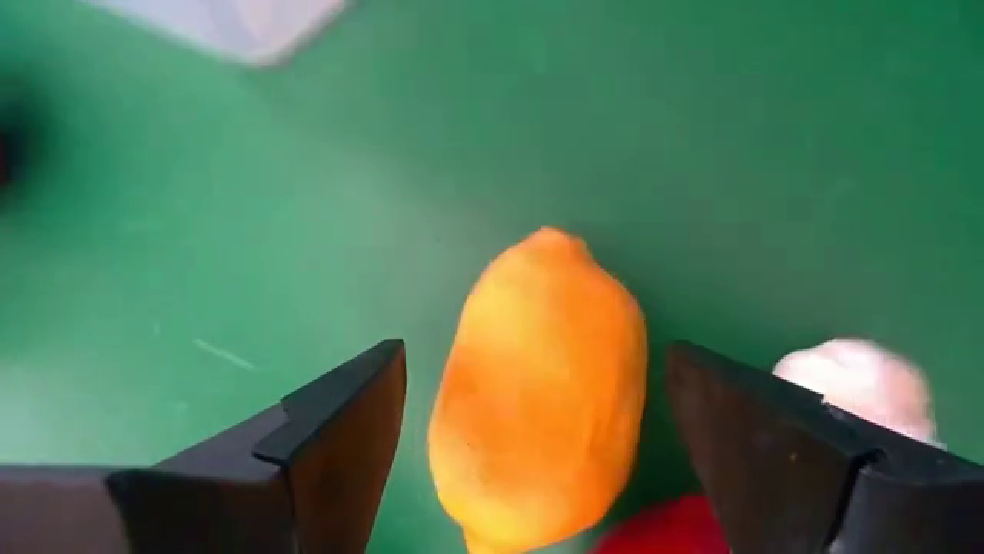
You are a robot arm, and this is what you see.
Prompt: Are you pointing at the off-white garlic bulb closely enough that the miss is under 2 in? (Y/N)
Response: N.

